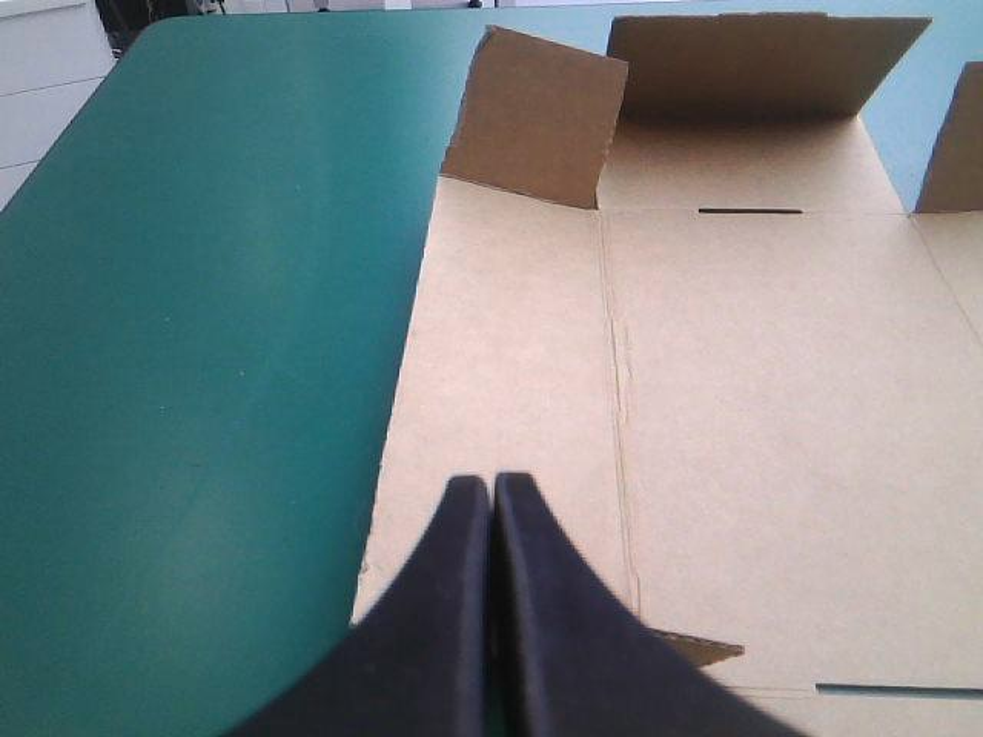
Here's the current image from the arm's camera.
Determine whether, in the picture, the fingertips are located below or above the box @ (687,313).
below

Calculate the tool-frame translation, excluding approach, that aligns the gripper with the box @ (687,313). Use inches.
4.1 in right, 2.2 in down

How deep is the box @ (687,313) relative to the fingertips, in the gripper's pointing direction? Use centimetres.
26.2 cm

